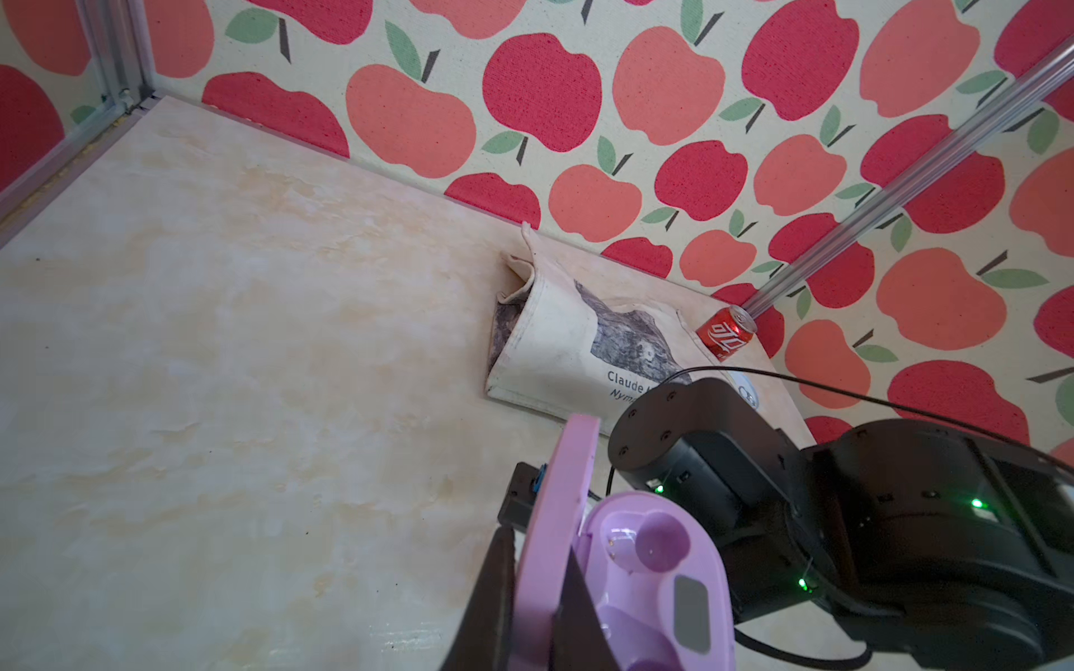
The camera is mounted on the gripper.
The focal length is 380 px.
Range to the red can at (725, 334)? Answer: 23.8 in
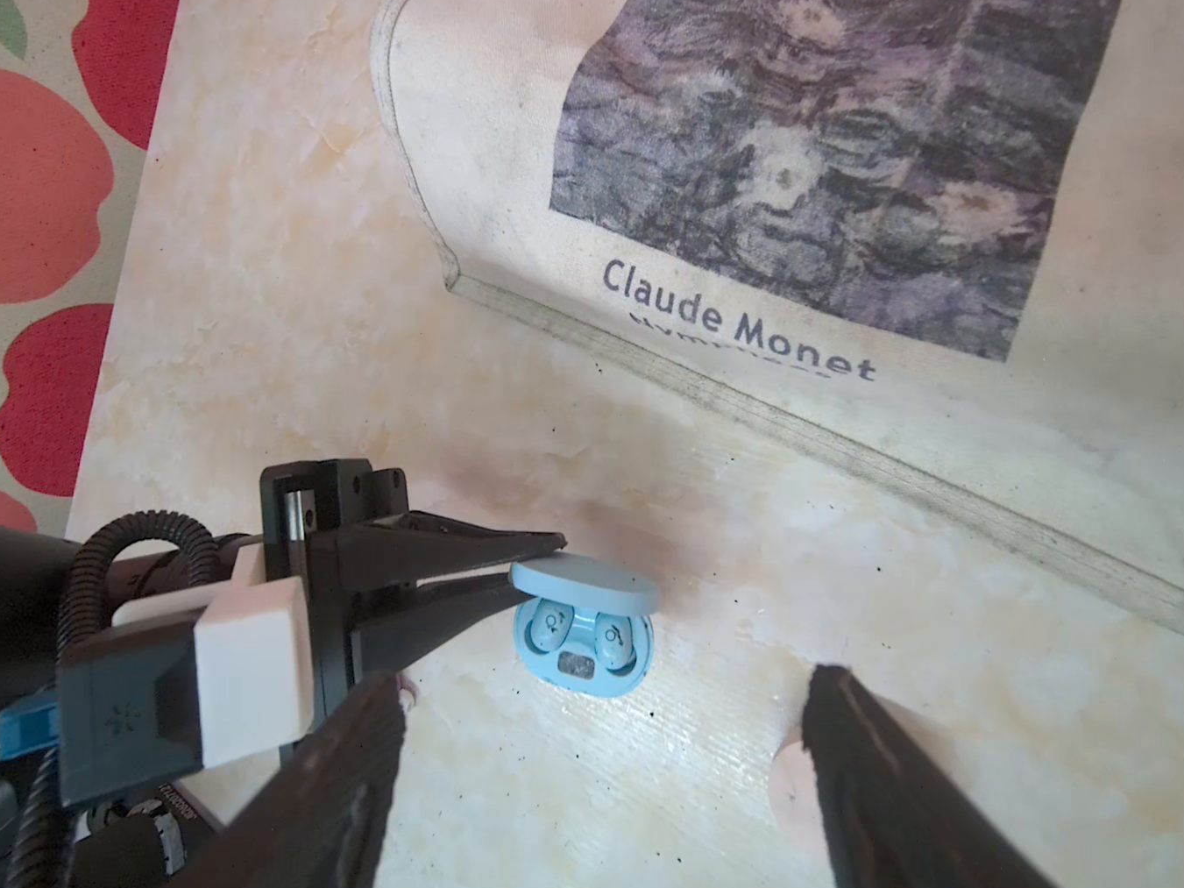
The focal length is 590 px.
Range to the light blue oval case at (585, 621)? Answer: 8.7 in
